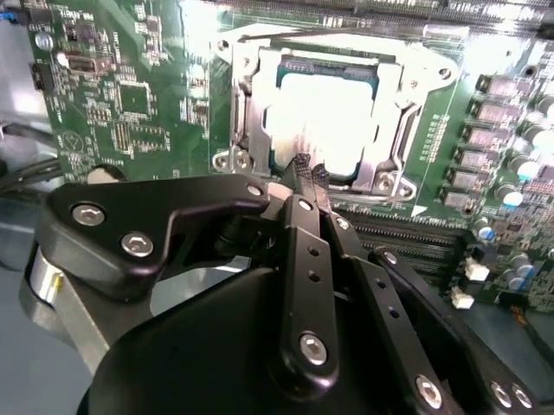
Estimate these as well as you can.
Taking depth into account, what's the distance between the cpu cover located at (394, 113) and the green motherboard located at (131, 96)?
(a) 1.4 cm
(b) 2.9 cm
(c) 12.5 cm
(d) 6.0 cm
(c)

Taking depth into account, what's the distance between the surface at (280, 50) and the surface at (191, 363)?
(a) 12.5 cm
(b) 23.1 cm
(a)

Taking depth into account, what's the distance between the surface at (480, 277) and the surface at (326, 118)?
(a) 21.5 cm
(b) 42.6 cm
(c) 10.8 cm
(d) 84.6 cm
(c)

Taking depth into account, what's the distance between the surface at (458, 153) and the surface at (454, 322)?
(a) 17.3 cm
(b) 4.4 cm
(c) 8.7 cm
(c)

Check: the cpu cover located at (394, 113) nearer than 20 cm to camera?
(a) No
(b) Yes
(b)

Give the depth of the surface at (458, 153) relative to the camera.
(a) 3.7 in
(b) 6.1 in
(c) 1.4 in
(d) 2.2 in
(b)

